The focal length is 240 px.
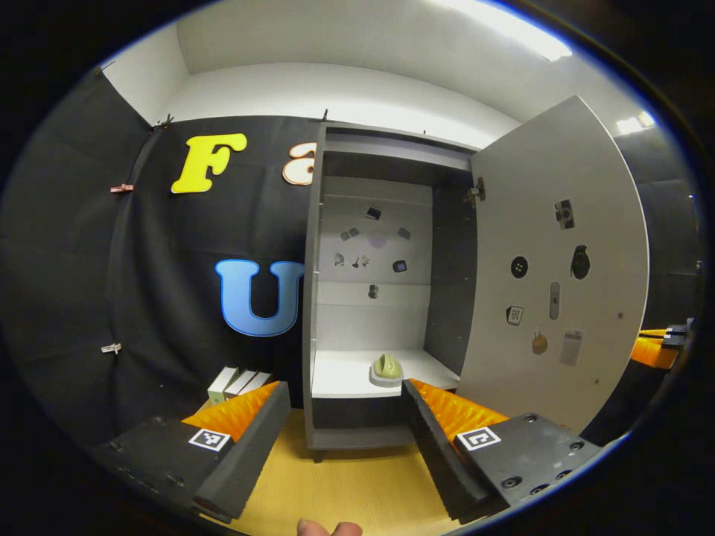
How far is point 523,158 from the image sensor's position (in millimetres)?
314

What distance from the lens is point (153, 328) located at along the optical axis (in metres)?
0.638

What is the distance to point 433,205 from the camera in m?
0.764

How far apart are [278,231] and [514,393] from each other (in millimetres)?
871

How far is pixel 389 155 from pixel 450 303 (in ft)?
1.497

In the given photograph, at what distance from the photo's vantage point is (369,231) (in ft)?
2.456

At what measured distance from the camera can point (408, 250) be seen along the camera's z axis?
0.769m

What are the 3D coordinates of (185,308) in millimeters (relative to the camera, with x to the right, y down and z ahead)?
(-638, 171, 706)

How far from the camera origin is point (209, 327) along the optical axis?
2.434 feet

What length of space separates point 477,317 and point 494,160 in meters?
0.386

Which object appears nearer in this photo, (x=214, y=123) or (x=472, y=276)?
(x=472, y=276)

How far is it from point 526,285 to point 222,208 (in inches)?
37.08

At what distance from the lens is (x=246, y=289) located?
79.1cm

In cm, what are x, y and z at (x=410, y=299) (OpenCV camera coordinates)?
(17.7, 11.8, 76.7)

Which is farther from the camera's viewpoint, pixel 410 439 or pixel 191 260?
pixel 191 260

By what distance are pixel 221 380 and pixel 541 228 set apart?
81.7cm

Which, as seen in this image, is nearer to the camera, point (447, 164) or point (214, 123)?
point (447, 164)

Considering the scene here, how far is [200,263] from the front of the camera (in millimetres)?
736

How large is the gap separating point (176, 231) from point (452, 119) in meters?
1.529

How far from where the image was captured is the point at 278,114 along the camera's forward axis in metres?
0.833

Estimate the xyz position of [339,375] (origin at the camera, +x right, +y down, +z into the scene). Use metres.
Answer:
(-0.039, 0.300, 0.530)
